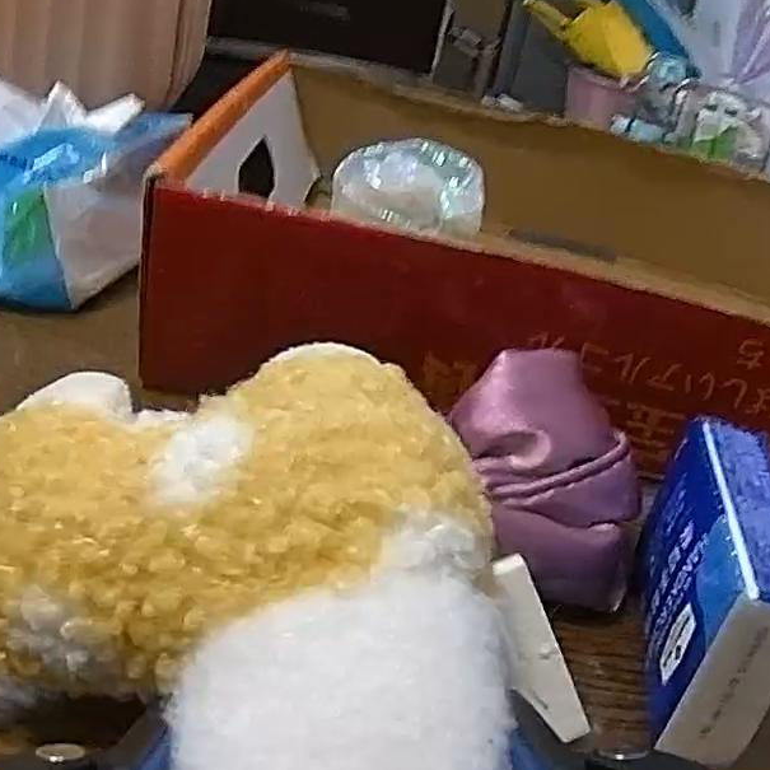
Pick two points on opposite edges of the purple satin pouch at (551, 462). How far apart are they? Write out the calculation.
True span ≈ 7.4 cm
Endpoints: (508, 350), (610, 612)
Span in pixels = √((610 − 508)² + (612 − 350)²) = 281 px
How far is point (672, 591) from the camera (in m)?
0.22
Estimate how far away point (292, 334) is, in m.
0.28
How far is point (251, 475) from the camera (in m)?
0.14
